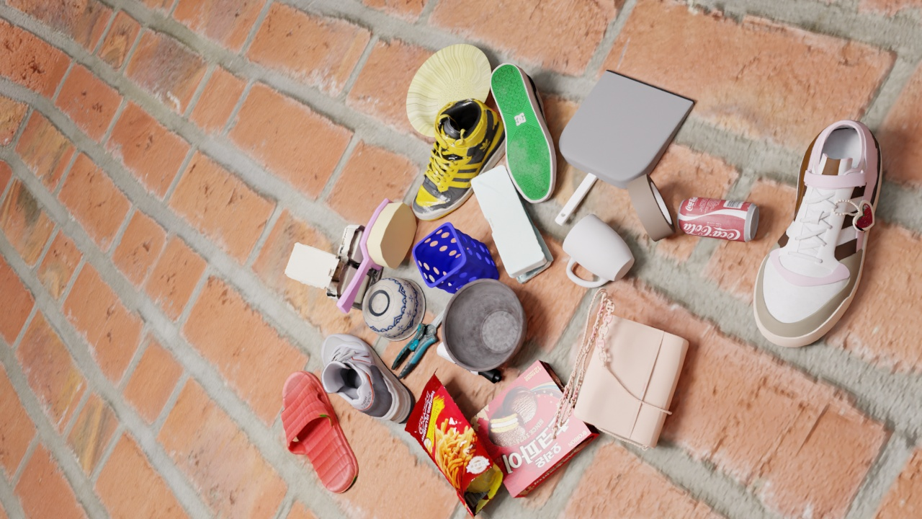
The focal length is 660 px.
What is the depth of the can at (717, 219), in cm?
90.7
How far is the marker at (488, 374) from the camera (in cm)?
107.4
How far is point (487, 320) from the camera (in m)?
1.011
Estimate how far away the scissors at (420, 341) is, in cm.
114.4
